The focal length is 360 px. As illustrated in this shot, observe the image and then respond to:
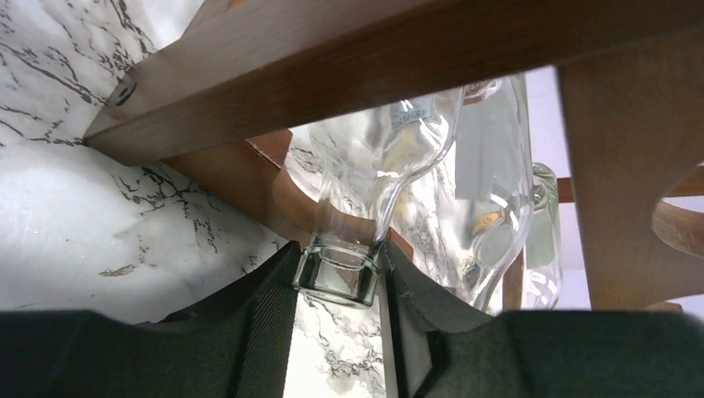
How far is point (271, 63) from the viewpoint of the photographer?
0.193ft

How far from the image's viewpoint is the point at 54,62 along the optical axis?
0.318 feet

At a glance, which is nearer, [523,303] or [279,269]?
[279,269]

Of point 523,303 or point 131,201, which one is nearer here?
point 131,201

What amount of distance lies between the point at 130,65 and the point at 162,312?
0.080 m

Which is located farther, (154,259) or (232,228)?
(232,228)

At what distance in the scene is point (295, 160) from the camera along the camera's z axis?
0.569 ft

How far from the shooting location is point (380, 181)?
0.452ft

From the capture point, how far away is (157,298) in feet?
0.379

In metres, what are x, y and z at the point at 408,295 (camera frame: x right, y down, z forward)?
(0.013, 0.023, 0.088)

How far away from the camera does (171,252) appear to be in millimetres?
120

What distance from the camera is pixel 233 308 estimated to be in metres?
0.079

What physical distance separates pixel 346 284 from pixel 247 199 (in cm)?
4.8

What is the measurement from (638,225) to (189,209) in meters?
0.134

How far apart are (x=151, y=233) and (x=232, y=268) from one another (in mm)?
34

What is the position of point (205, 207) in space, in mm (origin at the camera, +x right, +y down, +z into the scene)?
(-55, 2, 132)

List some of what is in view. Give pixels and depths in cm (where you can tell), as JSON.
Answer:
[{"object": "rack rail", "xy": [374, 66], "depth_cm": 5.4}, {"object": "clear glass wine bottle", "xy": [390, 157]}]

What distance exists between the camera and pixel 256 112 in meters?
0.071
